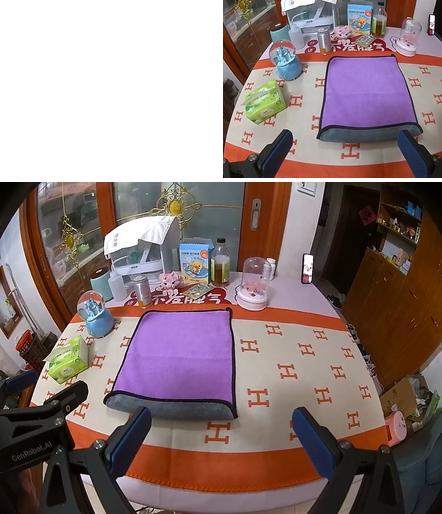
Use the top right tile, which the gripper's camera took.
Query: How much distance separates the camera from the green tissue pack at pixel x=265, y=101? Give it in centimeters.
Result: 34.9
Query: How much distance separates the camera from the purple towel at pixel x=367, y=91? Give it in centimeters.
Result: 40.0
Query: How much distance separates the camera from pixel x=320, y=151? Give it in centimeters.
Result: 30.4
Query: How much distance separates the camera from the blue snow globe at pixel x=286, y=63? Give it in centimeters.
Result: 42.4
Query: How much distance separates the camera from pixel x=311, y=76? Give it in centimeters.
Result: 47.4
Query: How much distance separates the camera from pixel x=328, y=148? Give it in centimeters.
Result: 30.7
